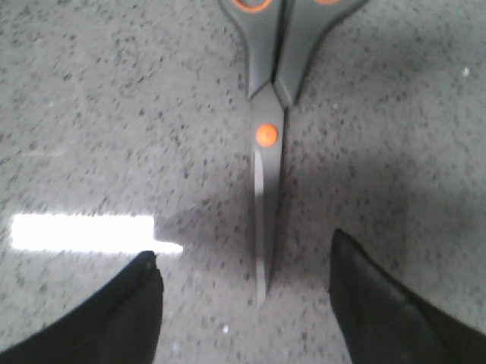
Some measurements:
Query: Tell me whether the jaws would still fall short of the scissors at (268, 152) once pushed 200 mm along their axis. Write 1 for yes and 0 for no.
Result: 0
